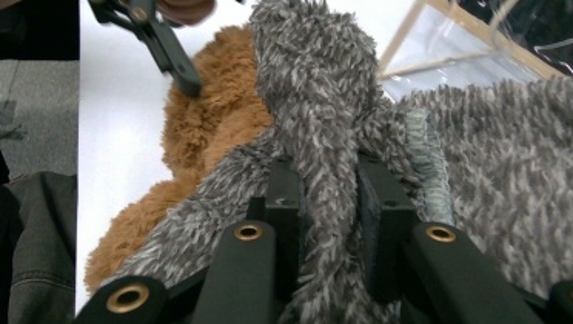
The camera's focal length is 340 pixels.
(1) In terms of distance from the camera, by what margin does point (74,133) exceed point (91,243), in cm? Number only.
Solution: 98.1
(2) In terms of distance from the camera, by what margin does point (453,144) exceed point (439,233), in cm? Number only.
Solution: 5.3
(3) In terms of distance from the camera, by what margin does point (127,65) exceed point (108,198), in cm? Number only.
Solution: 11.3
